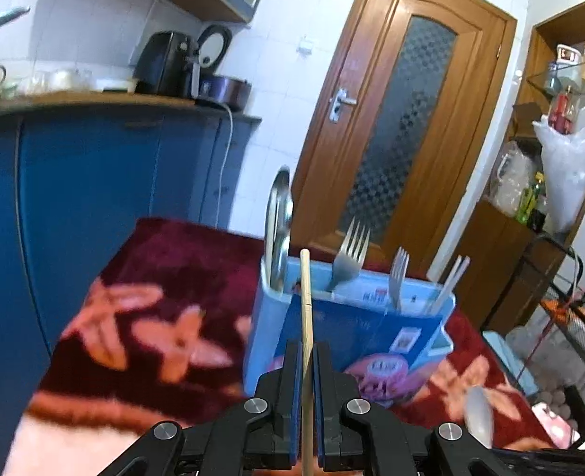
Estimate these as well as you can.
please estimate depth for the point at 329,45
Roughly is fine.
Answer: 1.25 metres.
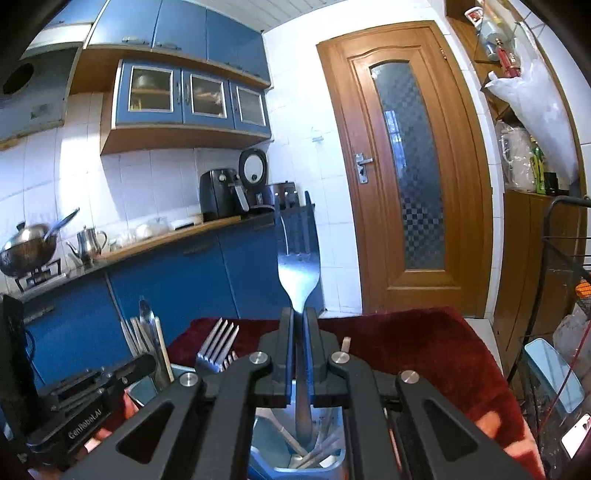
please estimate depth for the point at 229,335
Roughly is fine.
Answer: 0.19 metres.
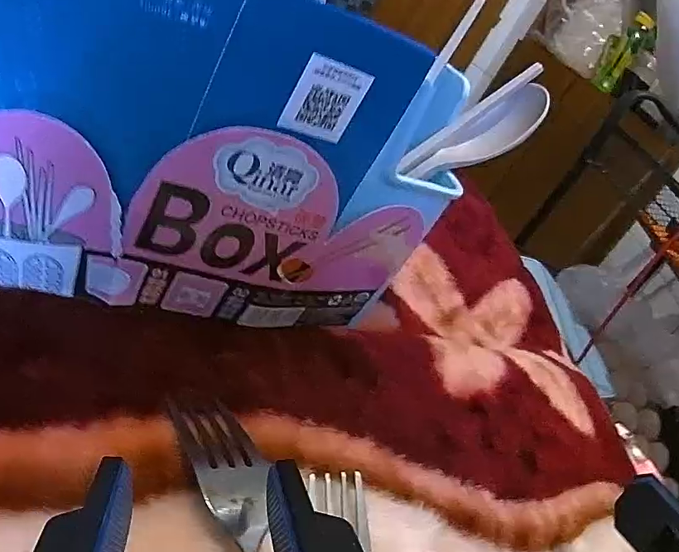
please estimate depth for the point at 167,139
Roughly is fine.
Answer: 0.13 metres.
